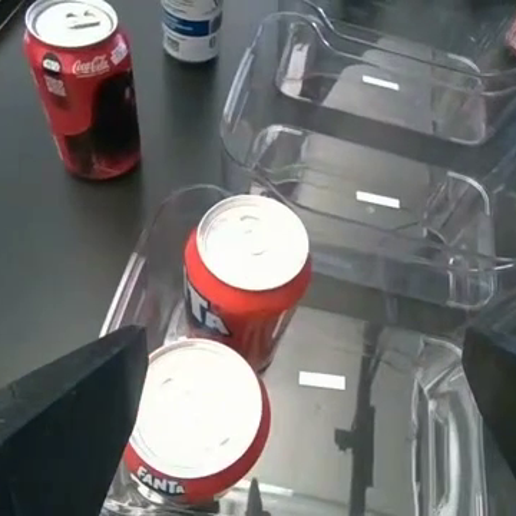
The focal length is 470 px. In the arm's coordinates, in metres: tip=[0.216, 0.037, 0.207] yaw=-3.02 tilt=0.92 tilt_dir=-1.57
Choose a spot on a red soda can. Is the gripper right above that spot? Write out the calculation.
Red soda can: at (247, 248)
Spot straight below the gripper: (265, 433)
Gap right in the image ≈ -0.011 m
Gap up in the image ≈ 0.085 m
Image right, in the arm's axes = (cos(yaw), sin(yaw)) = (cos(-3.02), sin(-3.02)) = (-0.993, -0.121)
Image up, in the arm's axes = (-sin(yaw), cos(yaw)) = (0.121, -0.993)
Move = gap right × image right + gap up × image up = -0.011 × (-0.993, -0.121) + 0.085 × (0.121, -0.993) = (0.021, -0.083) m
Target = tip + move = (0.216, 0.037) + (0.021, -0.083) = (0.237, -0.046) m
Length of the move = √(0.021² + (-0.083)²) = 0.086 m
Lined up (within 0.02 m)? 0.086 ≥ 0.02, so no
